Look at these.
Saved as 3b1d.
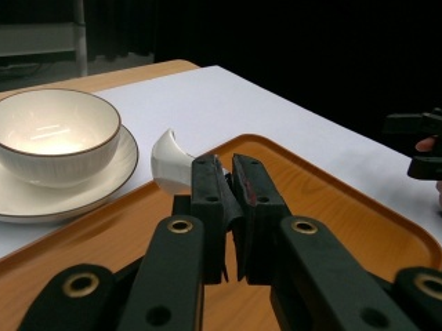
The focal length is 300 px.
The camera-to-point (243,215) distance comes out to 8.6 centimeters.
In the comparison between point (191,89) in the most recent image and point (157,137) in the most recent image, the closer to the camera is point (157,137) in the most recent image.
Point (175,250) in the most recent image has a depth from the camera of 6.2 centimeters.
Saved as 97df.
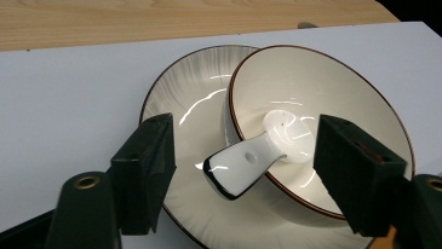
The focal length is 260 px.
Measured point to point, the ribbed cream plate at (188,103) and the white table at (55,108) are 9.6 centimeters apart.
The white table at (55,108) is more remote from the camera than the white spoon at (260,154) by 7.1 centimeters.
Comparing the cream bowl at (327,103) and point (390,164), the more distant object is the cream bowl at (327,103).
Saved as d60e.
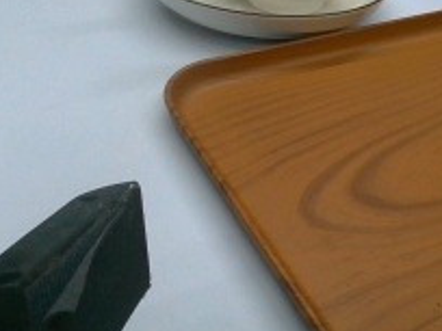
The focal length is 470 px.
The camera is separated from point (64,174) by 22.2 centimeters.
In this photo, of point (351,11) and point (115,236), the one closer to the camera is point (115,236).
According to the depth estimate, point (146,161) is 22.7 centimeters from the camera.
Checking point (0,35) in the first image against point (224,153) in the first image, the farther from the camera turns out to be point (0,35) in the first image.
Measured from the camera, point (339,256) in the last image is 18.0 centimeters away.
